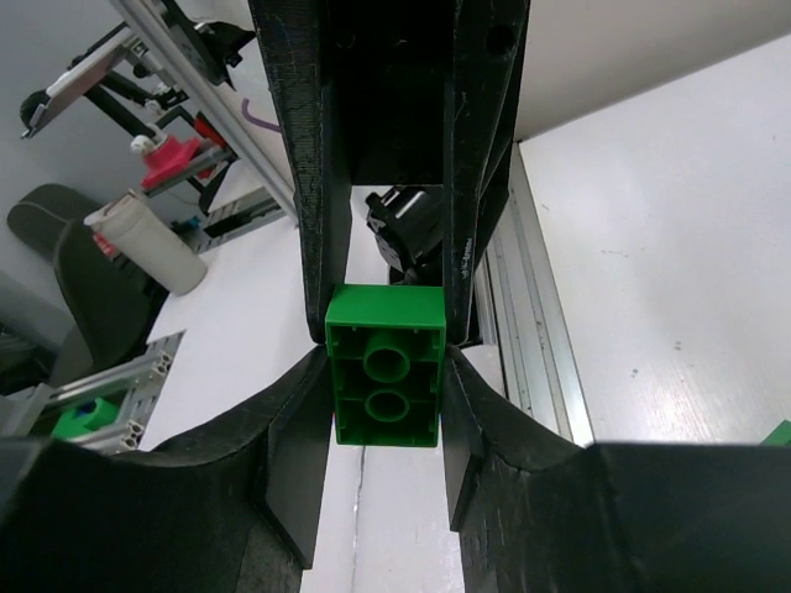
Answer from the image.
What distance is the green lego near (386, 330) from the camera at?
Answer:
Approx. 5.3 inches
